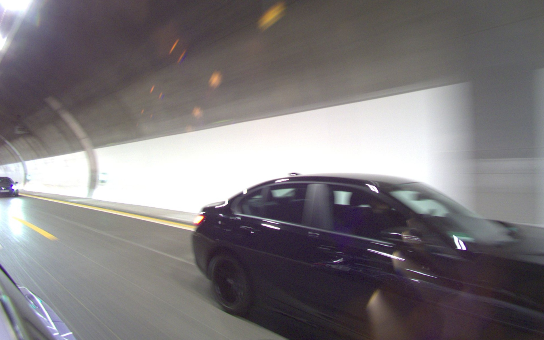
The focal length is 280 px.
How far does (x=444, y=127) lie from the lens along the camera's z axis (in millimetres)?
5400

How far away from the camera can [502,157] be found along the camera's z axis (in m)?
4.89

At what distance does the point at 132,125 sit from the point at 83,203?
17.6 feet

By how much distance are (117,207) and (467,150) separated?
13.1 m

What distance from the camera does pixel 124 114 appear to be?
12.9 meters

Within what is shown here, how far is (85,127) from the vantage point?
645 inches

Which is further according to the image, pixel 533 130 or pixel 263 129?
pixel 263 129

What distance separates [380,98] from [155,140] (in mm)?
9750

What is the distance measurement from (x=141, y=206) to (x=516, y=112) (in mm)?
13364

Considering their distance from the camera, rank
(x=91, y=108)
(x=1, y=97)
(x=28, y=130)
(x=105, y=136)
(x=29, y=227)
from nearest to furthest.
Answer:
(x=29, y=227) < (x=91, y=108) < (x=105, y=136) < (x=1, y=97) < (x=28, y=130)

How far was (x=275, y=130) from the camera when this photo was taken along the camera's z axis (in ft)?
26.5

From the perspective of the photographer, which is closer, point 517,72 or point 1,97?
point 517,72

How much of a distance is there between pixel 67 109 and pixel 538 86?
1938 cm

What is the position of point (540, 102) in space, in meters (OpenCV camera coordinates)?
(4.35, -1.03, 4.52)

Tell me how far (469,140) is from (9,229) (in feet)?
37.5

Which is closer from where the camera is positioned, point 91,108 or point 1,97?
point 91,108

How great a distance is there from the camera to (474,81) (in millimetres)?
5003

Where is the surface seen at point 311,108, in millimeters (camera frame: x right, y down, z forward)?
(1107, -1484, 7120)

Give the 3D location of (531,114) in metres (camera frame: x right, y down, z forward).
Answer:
(4.26, -0.86, 4.57)

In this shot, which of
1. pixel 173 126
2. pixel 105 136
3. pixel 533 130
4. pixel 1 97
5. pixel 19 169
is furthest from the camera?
pixel 19 169

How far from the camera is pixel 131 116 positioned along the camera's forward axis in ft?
41.7

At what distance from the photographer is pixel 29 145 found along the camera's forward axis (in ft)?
83.5

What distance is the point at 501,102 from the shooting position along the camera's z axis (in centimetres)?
478
